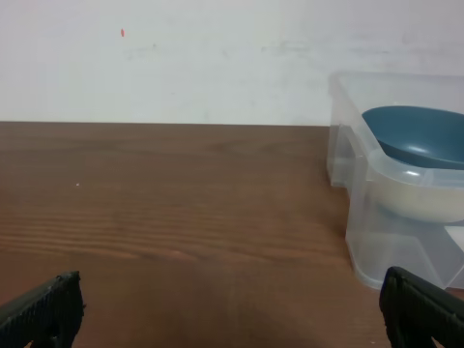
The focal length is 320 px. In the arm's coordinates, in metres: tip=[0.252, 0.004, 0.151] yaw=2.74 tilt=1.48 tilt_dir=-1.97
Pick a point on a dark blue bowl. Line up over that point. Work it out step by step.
Dark blue bowl: pixel (432, 138)
Spot straight below the gripper: below the picture
Offset right in the picture ≈ 0.284 m
Offset up in the picture ≈ 0.325 m
Picture right, in the arm's axes = (cos(yaw), sin(yaw)) = (cos(2.74), sin(2.74)) = (-0.920, 0.391)
Picture up, in the arm's axes = (-sin(yaw), cos(yaw)) = (-0.391, -0.920)
Move = offset right × picture right + offset up × picture up = 0.284 × (-0.920, 0.391) + 0.325 × (-0.391, -0.920) = (-0.388, -0.188) m
Goal = tip + move = (0.252, 0.004) + (-0.388, -0.188) = (-0.136, -0.184) m
Length of the move = √((-0.388)² + (-0.188)²) = 0.431 m
Lined up before the move (within 0.02 m)? 0.431 ≥ 0.02, so no
